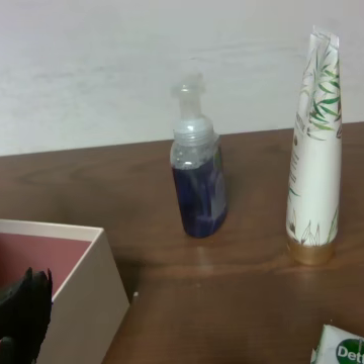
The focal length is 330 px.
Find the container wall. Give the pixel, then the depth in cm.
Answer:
[77,297], 22.4 cm

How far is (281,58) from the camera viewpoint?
20.28 inches

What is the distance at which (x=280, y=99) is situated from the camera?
0.550 meters

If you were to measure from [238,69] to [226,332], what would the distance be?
1.340ft

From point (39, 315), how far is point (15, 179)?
52.9 centimetres

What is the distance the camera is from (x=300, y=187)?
27.6 cm

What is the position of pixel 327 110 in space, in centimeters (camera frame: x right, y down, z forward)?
(10.9, -5.3, 23.6)

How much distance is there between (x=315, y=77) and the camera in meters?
0.240

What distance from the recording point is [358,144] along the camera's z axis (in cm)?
50.4

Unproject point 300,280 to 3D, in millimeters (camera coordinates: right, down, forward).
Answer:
(111, 92, 298)

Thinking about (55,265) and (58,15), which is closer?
(55,265)

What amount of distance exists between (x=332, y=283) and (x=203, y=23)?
40.8cm

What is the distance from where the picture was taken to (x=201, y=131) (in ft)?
1.063

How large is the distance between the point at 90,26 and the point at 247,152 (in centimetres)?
31.3

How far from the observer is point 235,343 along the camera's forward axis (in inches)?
10.12

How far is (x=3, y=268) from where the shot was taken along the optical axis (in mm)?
320

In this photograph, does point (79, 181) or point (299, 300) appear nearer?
point (299, 300)

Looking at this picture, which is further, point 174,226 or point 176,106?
point 176,106
